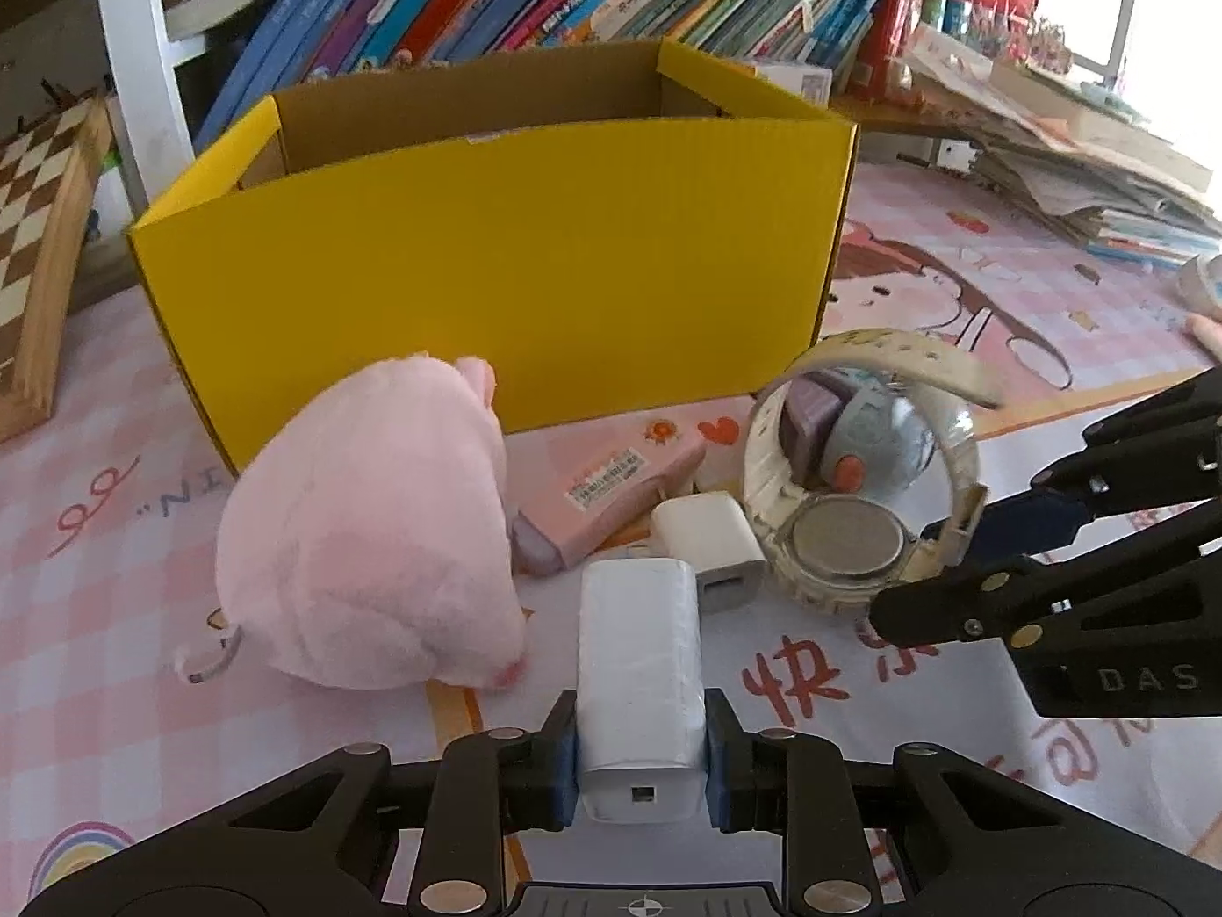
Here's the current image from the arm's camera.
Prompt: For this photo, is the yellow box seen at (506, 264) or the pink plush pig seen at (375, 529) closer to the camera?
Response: The pink plush pig.

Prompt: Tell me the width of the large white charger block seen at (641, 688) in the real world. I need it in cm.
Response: Roughly 2.5cm.

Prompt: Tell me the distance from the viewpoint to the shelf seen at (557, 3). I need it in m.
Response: Roughly 0.389m.

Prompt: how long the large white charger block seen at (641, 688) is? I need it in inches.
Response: Roughly 2.2in.

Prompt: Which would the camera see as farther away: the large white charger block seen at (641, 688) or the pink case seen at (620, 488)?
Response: The pink case.

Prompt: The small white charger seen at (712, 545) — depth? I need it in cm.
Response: Roughly 18.7cm.

